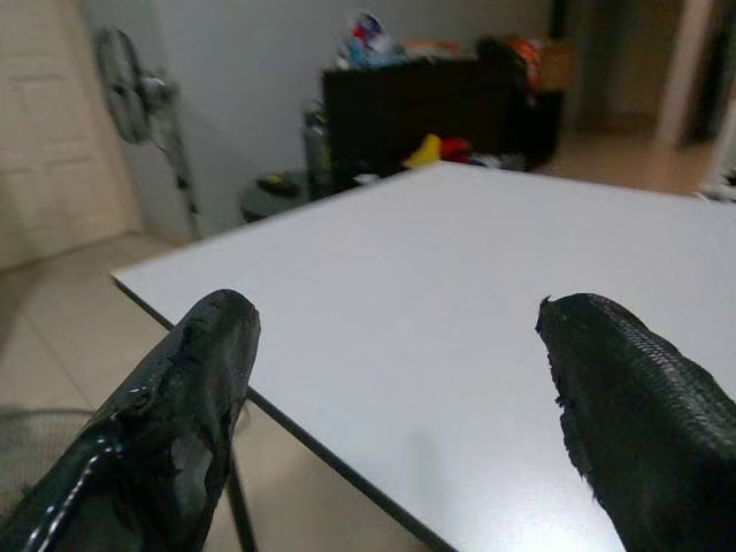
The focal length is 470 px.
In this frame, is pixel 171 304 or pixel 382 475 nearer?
pixel 382 475

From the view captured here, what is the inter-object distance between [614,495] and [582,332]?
0.027 metres

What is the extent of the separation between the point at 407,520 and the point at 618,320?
218 millimetres

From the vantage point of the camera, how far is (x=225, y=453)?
7.9cm

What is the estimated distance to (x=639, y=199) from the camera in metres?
0.740

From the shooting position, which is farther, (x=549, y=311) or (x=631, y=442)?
(x=549, y=311)

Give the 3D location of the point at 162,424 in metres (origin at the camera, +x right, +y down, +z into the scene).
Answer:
(-0.028, 0.020, 0.062)

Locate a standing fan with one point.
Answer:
(144,97)

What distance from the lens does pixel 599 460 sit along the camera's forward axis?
7.9 centimetres

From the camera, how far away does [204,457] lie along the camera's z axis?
0.071m

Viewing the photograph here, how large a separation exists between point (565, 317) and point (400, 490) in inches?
8.40

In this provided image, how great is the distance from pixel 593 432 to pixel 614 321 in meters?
0.020

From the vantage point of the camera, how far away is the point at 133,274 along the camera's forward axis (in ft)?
1.835

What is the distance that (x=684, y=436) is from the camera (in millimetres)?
61

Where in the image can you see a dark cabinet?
(438, 104)

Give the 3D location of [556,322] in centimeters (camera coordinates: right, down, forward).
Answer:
(3.8, 1.0, 9.3)

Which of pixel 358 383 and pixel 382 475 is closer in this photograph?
pixel 382 475

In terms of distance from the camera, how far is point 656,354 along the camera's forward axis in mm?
71

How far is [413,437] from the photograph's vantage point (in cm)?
30.2
